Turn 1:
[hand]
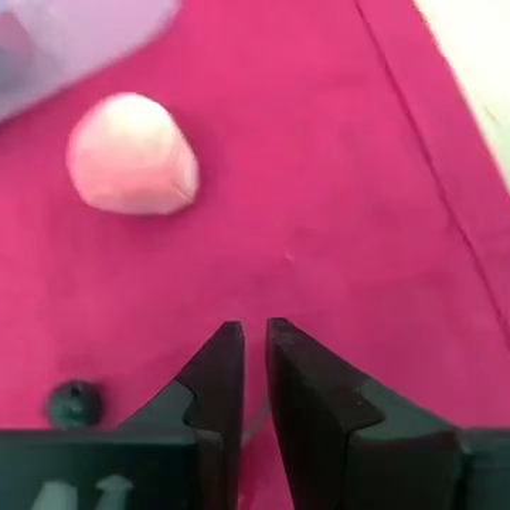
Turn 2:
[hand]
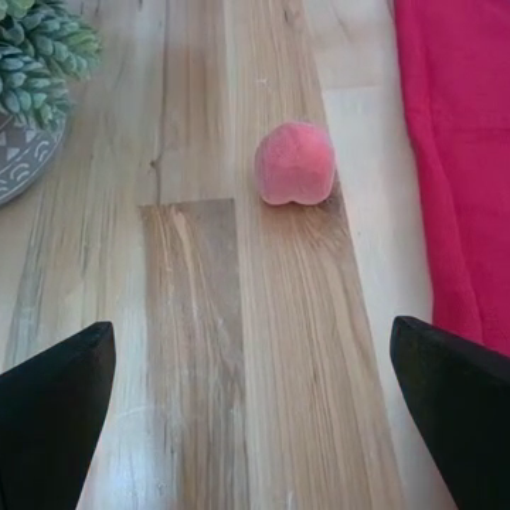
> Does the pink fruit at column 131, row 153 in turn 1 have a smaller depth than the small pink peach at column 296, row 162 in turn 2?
Yep
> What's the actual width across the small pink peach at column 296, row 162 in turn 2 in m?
0.031 m
